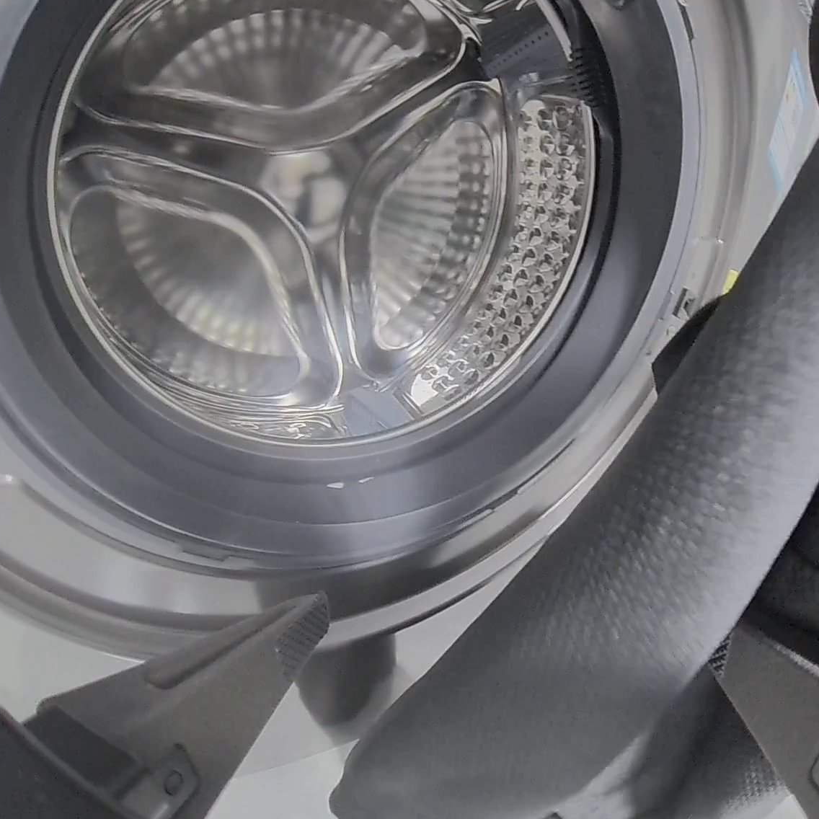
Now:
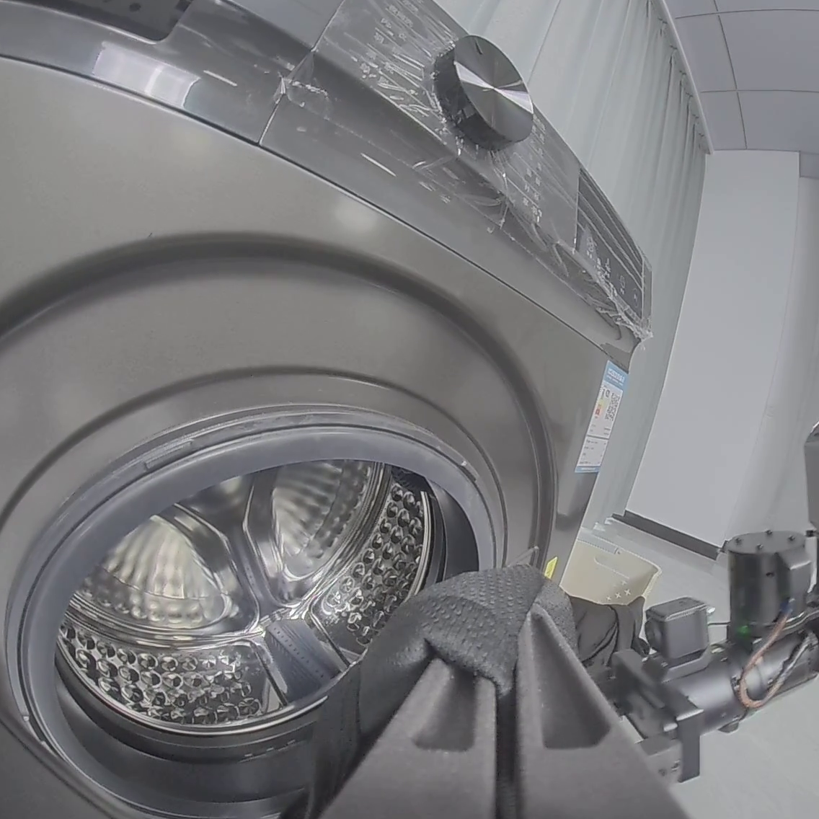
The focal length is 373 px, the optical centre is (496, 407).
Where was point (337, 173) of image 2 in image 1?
out of view
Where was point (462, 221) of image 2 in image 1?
out of view
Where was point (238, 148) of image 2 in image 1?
out of view
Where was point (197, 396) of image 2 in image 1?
out of view
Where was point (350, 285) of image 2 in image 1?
out of view
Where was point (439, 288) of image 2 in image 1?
out of view
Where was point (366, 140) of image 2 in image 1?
out of view
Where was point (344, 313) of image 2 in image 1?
out of view
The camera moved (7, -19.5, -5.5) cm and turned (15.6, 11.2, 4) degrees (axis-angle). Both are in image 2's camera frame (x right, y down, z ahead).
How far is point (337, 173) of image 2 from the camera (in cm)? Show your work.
Same point in image 1: out of view, so can't triangulate
Depth ≈ 12.4 cm
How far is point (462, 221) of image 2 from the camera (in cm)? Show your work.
Same point in image 1: out of view, so can't triangulate
Depth ≈ 17.5 cm
